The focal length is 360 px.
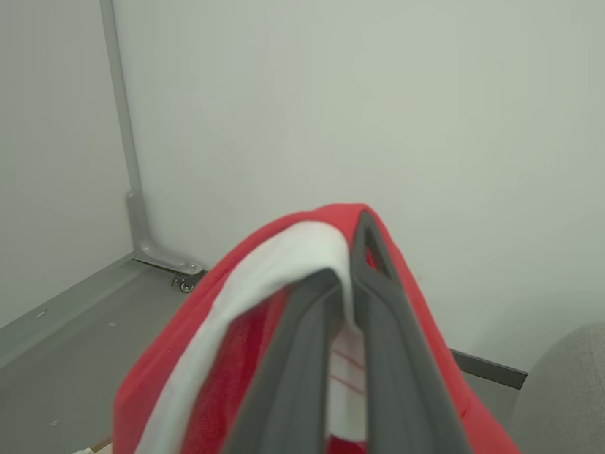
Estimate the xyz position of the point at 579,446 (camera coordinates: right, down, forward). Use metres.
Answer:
(0.271, 0.215, 0.313)

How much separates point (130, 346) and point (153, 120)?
0.542m

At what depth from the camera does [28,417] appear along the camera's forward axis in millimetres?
675

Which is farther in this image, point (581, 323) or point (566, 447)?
point (581, 323)

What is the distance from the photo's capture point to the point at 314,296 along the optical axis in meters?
0.081

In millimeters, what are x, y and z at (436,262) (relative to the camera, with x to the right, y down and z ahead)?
(272, 71, 707)

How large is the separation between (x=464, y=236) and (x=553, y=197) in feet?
0.526

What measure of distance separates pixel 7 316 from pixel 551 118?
1.088 m

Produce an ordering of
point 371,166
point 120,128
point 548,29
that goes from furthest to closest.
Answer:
1. point 120,128
2. point 371,166
3. point 548,29

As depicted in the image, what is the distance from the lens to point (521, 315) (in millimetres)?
664

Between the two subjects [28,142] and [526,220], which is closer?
[526,220]

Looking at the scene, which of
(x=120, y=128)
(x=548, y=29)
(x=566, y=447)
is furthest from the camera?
(x=120, y=128)

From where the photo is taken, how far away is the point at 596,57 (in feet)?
1.548

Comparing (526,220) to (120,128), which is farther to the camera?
(120,128)

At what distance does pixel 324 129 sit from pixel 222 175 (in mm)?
297

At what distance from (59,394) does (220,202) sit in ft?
1.709

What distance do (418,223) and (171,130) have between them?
2.057 feet

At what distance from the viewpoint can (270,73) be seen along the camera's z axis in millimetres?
731

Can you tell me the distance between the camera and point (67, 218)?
0.858 metres

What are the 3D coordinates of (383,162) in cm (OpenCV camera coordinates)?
(15.6, -12.3, 68.5)

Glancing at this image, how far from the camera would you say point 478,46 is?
54.2 cm

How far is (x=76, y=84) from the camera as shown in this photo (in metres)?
0.827

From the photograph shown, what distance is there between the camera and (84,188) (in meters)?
0.885
